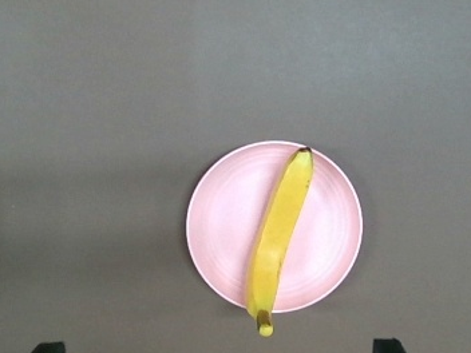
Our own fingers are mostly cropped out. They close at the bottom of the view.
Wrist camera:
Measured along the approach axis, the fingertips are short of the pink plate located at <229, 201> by 427 millimeters.
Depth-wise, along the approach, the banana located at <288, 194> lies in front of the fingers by 398 millimeters.
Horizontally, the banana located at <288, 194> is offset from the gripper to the right.
